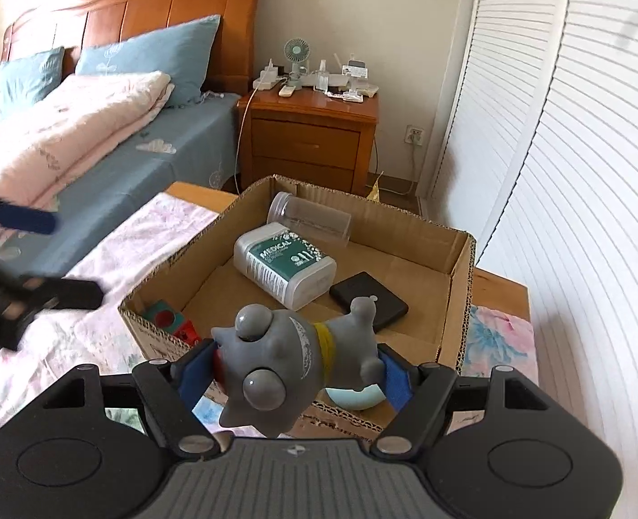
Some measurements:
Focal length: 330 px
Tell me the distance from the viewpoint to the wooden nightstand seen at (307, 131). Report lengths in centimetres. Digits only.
107.2
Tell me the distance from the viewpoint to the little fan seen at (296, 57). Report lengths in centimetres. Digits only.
109.3
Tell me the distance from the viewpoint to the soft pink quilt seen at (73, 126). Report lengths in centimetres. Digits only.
64.6
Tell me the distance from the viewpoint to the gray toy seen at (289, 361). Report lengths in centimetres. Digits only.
11.1
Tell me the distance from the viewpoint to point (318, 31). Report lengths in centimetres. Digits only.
115.1
